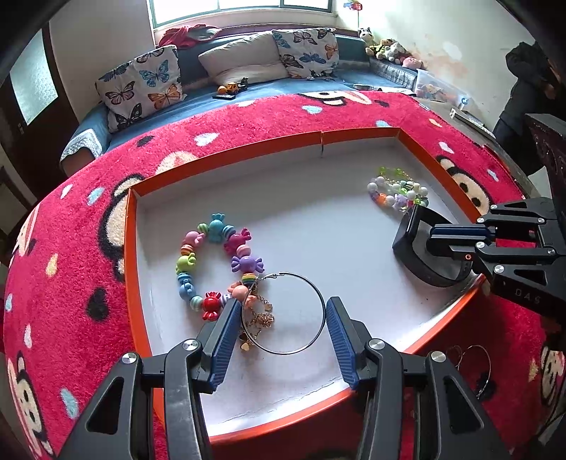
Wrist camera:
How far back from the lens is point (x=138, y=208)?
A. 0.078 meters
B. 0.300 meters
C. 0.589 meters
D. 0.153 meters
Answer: D
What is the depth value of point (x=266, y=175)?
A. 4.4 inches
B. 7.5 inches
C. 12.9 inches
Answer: B
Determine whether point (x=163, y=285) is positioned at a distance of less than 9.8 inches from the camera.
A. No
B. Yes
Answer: B
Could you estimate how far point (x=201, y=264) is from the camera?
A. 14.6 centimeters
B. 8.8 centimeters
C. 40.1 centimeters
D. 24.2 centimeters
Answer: A
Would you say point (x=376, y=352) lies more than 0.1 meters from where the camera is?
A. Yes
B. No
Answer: B
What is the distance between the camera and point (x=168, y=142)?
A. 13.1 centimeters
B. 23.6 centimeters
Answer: B
